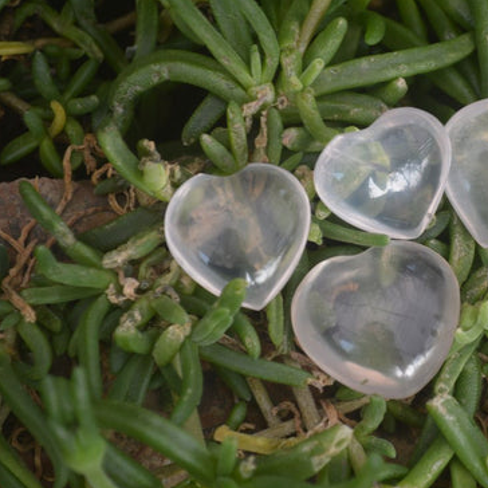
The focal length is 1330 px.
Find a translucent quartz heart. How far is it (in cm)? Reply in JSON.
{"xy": [378, 318], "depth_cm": 23.9}
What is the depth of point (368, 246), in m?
0.247
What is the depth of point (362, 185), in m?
0.241
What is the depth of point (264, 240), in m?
0.235
